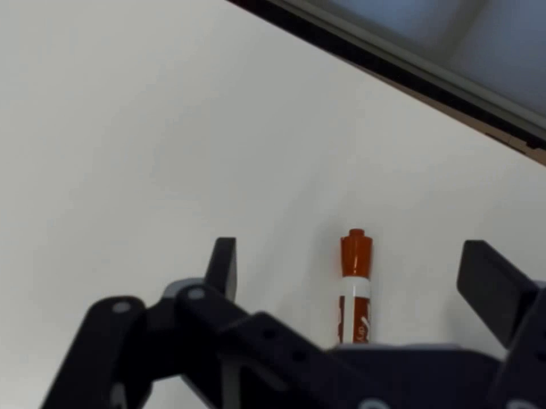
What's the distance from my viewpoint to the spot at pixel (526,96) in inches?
41.7

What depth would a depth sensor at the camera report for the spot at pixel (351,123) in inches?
11.1

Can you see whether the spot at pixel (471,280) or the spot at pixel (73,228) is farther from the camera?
spot at pixel (73,228)

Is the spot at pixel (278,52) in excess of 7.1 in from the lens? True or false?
true

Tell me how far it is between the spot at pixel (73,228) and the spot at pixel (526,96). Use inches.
45.1

